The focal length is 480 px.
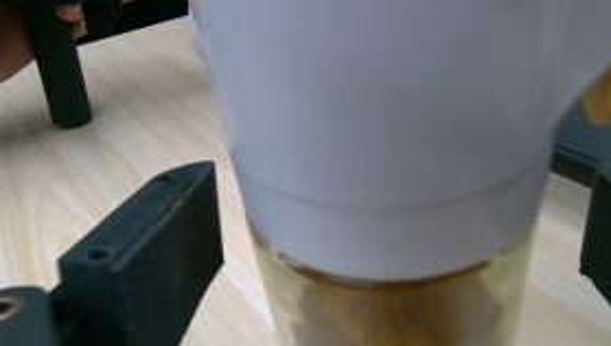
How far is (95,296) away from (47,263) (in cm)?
22.3

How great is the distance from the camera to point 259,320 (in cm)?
21.3

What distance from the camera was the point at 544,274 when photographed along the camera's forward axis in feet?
0.675

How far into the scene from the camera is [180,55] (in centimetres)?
49.3

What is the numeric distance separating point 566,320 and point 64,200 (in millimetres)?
285

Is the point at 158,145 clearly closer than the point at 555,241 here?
No

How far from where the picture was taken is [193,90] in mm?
421

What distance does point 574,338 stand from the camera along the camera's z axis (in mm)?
179

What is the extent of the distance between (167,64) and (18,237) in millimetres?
240

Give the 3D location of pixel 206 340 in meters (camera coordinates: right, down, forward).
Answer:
(-0.040, 0.070, 0.208)

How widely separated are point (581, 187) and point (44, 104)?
423 millimetres

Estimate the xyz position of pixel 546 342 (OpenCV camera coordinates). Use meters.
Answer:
(0.095, 0.067, 0.180)

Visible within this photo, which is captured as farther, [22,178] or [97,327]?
[22,178]

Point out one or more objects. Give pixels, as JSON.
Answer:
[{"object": "jar", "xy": [410, 112]}]

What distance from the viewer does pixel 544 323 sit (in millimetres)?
187

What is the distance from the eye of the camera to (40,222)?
296 millimetres

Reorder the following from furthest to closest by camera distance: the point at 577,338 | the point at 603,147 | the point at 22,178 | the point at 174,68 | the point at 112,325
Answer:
the point at 174,68 → the point at 22,178 → the point at 603,147 → the point at 577,338 → the point at 112,325

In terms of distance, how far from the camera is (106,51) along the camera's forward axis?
1.742 ft
